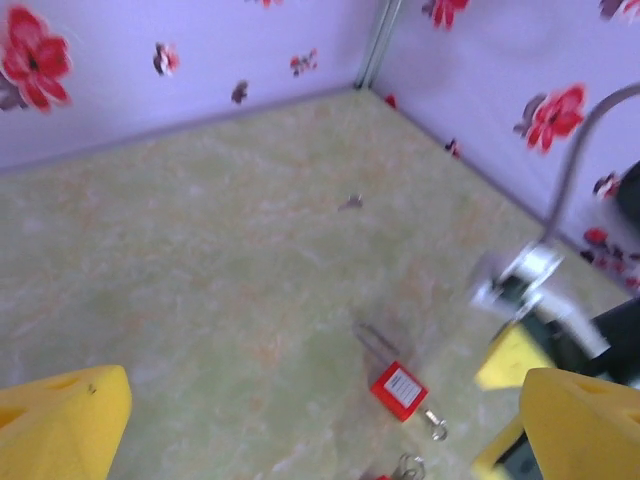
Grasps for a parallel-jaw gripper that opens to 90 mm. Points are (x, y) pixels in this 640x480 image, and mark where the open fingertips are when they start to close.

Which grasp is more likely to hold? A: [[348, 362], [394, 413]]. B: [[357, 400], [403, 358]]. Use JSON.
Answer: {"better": "B", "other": "finger_hits_object"}

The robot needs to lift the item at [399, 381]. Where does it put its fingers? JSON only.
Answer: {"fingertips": [[371, 369], [420, 417]]}

